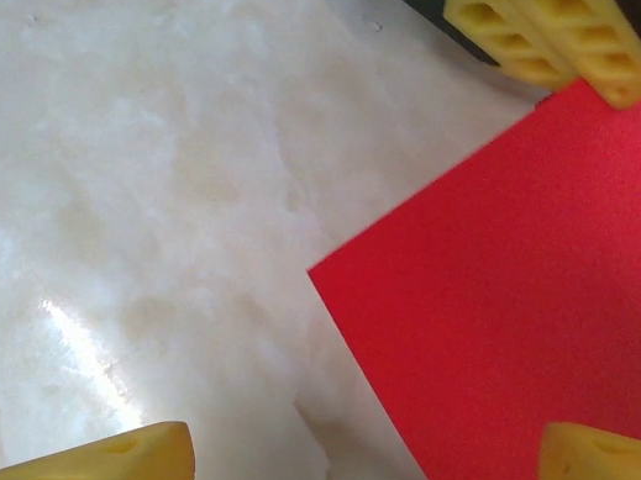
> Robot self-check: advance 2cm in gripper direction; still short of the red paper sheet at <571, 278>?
Yes.
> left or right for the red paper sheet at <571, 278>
Right.
